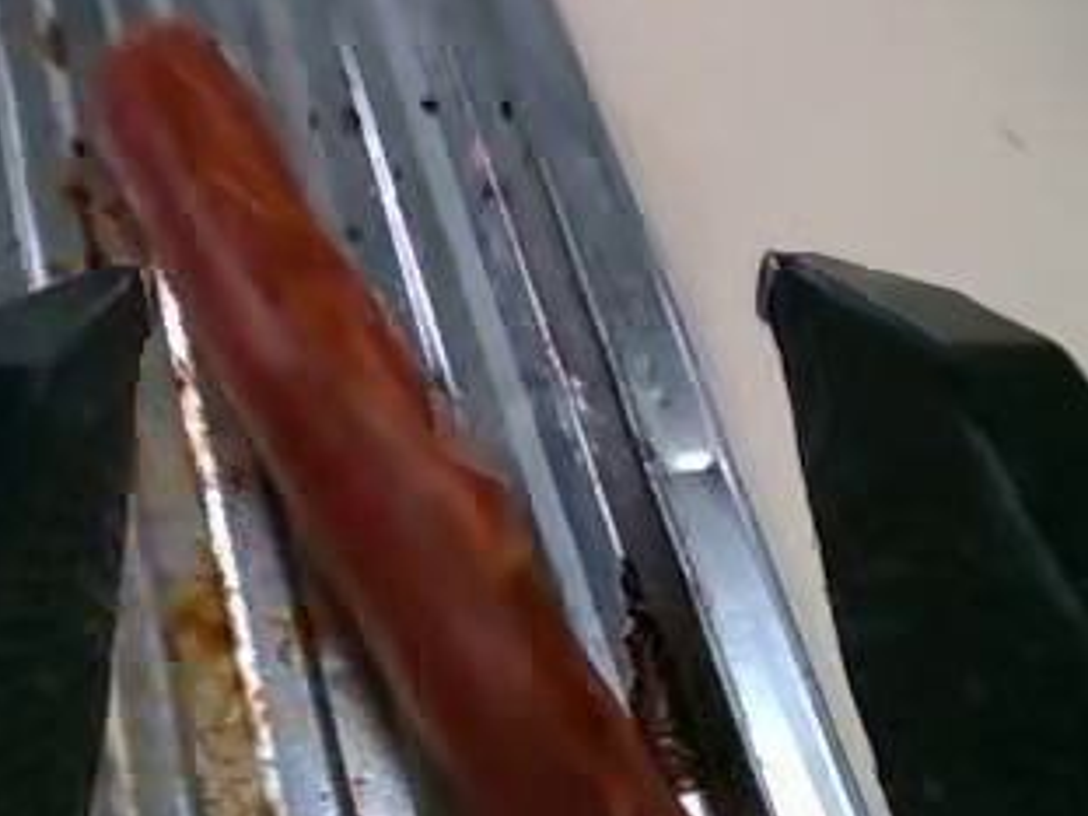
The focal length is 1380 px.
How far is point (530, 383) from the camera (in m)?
0.133
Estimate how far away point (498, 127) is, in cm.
14.6
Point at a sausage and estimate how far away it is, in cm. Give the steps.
Pixel: (386, 499)
Edge pixels: (307, 536), (470, 447)
Span in the image = √((470 − 307)² + (536 − 447)²) = 186 px
True span ≈ 1.7 cm
Depth = focal length × true span / span in the image = 1380 × 1.7 / 186 = 12.6 cm
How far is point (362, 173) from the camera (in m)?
0.143
